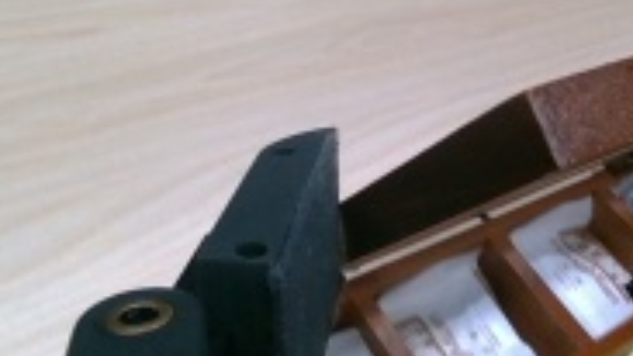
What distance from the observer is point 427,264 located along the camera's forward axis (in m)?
0.281

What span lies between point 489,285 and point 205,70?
0.200 metres

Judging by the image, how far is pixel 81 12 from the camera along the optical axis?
430 millimetres

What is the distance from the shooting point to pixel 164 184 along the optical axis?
1.162 feet

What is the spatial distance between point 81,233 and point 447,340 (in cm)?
15.9

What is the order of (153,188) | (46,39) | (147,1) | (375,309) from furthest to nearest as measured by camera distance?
(147,1)
(46,39)
(153,188)
(375,309)

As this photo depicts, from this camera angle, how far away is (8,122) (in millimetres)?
367

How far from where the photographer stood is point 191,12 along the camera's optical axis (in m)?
0.443

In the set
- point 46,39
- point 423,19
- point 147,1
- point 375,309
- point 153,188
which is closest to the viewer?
point 375,309

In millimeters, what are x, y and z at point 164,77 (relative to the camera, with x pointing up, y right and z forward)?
(52, -76, 402)

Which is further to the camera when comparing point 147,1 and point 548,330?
point 147,1

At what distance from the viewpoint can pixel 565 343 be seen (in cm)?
26.4

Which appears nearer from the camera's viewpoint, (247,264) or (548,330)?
(247,264)

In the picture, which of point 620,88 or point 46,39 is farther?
point 46,39

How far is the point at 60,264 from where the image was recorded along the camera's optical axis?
1.045ft

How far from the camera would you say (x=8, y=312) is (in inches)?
11.89

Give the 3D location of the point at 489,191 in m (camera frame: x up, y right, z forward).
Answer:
(-0.002, 0.021, 0.087)

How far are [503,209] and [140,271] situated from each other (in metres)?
0.150

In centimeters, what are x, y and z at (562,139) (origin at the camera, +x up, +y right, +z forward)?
(0.4, 2.7, 8.0)

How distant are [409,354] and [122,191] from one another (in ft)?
0.525

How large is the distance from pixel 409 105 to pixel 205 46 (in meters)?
0.116

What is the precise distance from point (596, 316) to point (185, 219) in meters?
0.179

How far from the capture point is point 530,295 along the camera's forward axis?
0.903ft
